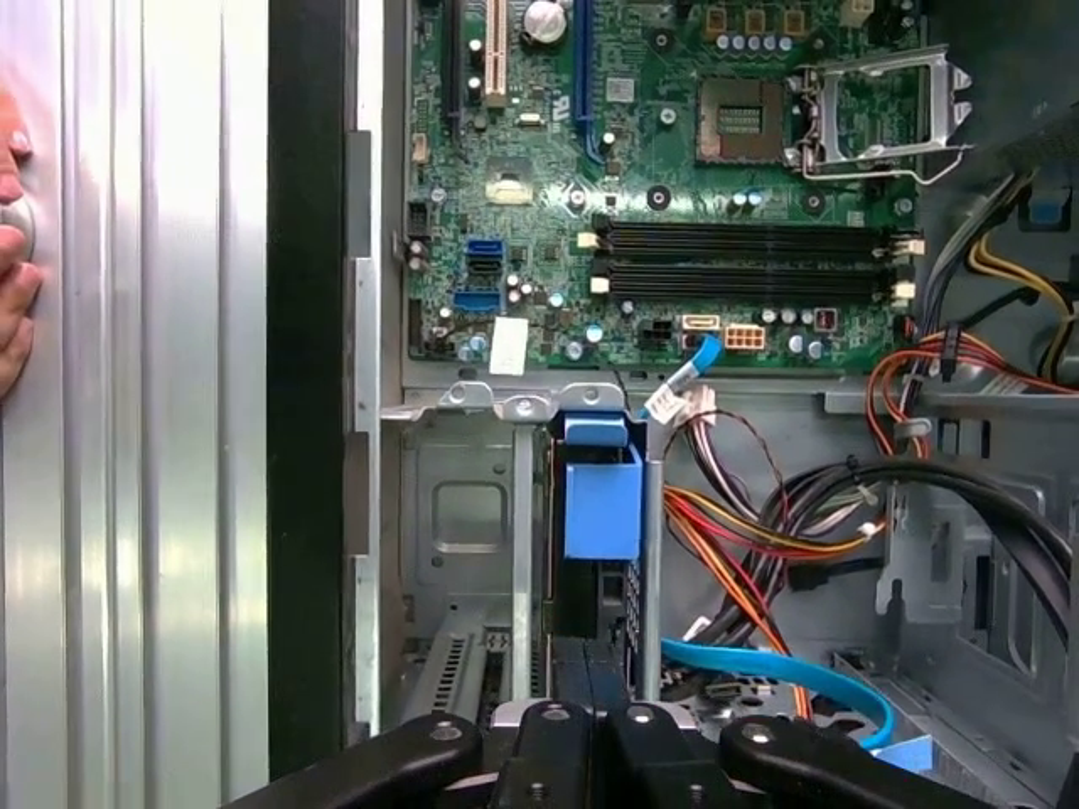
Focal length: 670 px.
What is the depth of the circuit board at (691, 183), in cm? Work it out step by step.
Real size ≈ 24.3 cm
Opposite edges: (409, 180), (912, 187)
Size in the image = √((912 − 409)² + (187 − 180)²) = 503 px
Distance from the camera = focal length × real size / size in the image = 670 × 24.3 / 503 = 32.4 cm
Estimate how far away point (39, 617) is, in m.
0.342
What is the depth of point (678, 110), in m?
0.320
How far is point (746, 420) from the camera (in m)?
0.334
